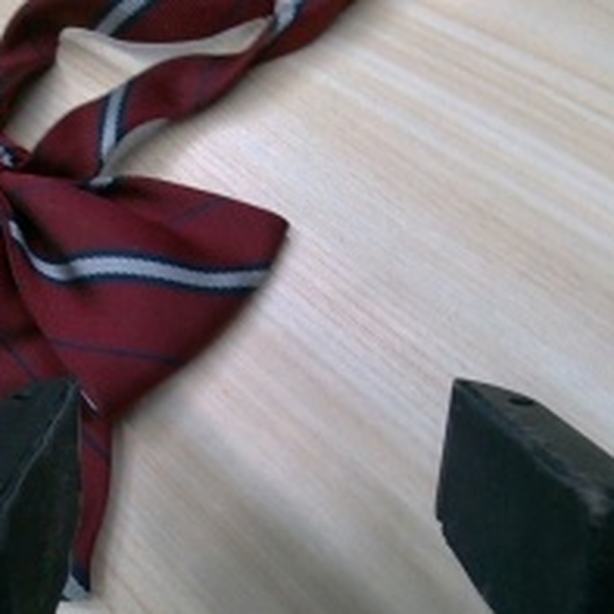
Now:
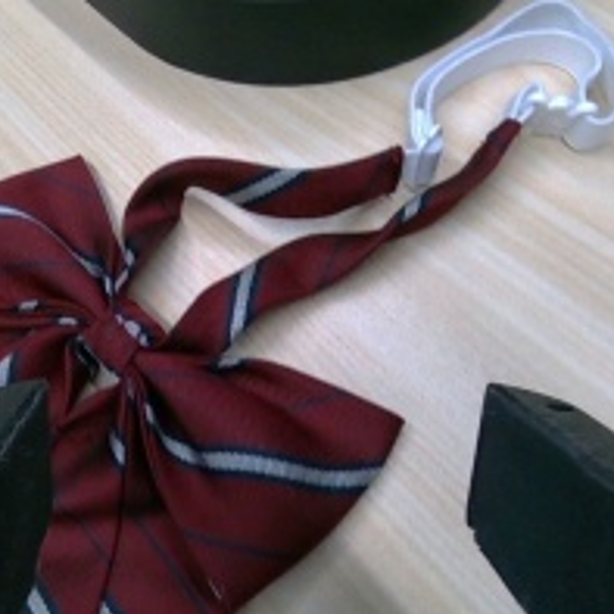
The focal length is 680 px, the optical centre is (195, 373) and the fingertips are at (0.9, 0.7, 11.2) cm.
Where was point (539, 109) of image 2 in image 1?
out of view
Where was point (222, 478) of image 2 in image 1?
[95, 287]
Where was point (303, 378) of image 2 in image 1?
[180, 189]
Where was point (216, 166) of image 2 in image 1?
out of view
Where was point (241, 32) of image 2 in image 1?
out of view
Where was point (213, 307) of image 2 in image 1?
[81, 128]
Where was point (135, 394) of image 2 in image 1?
[0, 214]
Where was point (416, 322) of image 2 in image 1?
[299, 134]
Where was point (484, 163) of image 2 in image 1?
out of view
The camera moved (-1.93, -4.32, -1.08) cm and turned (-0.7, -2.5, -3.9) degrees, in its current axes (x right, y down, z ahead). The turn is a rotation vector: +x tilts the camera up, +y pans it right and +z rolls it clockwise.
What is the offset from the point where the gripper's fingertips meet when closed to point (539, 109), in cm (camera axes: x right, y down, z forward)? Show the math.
Same point in image 1: out of view, so can't triangulate
Depth by eye ≈ 17.2 cm
Right of the camera = (x − centre x) × depth ÷ focal length = (539 − 195) × 17.2 ÷ 680 = 8.7 cm
Down from the camera = (y − centre y) × depth ÷ focal length = (109 − 373) × 17.2 ÷ 680 = -6.7 cm
Offset = (right, down, depth) − fingertips = (8.7, -6.7, 17.2) − (0.9, 0.7, 11.2) = (7.8, -7.4, 6.0) cm
Is that point where the fingertips would close? no
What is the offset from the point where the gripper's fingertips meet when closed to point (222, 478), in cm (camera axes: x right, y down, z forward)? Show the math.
Same point in image 1: (95, 287)
Lens distortion: small
With the camera's turn undone = (95, 287) rotated by (0.7, 2.5, 3.9) degrees = (131, 273)
Parallax in y = 273 − 478 = -205 px
Pixels from centre = 273 − 373 = -100 px
Depth = (focal length × move down − pixels from centre × move ahead) ÷ parallax = (680 × (-4.32) − (-100) × (-1.08)) ÷ (-205) = (-2937.6 − 108) ÷ (-205) = -3045.6 ÷ (-205) = 14.9 cm
Right of the camera = (x − centre x) × depth ÷ focal length = (222 − 195) × 14.9 ÷ 680 = 0.6 cm
Down from the camera = (y − centre y) × depth ÷ focal length = (478 − 373) × 14.9 ÷ 680 = 2.3 cm
Offset = (right, down, depth) − fingertips = (0.6, 2.3, 14.9) − (0.9, 0.7, 11.2) = (-0.3, 1.6, 3.7) cm
Is that point where the fingertips would close? no
